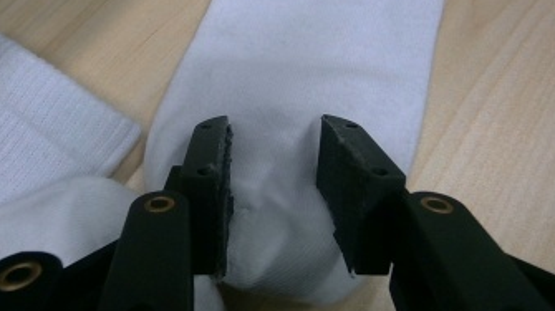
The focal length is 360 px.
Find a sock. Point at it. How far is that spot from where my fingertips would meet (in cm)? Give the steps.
Where the fingertips would meet: at (274, 148), depth ≈ 11.4 cm
Sock: at (332, 25), depth ≈ 12.0 cm
Forward = object depth - fingertip depth = 12.0 - 11.4 = 0.6 cm
Right of the fingertips ≈ 2.0 cm
Down from the fingertips ≈ -4.1 cm
Distance = √(forward² + right² + down²) = √(0.6² + 2.0² + (-4.1)²) = 4.6 cm
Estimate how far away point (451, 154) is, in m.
0.115
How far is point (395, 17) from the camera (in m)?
0.132
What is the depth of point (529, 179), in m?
0.111
